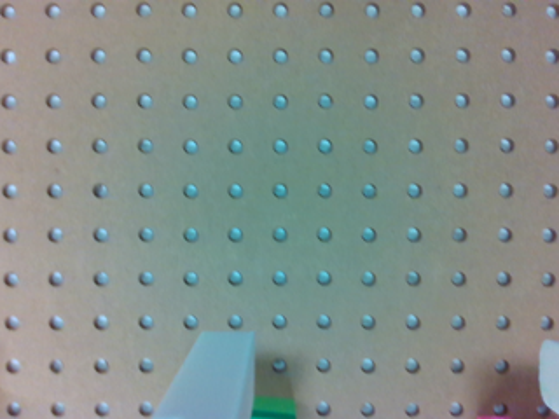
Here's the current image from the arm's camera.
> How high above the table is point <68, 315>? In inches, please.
0.0
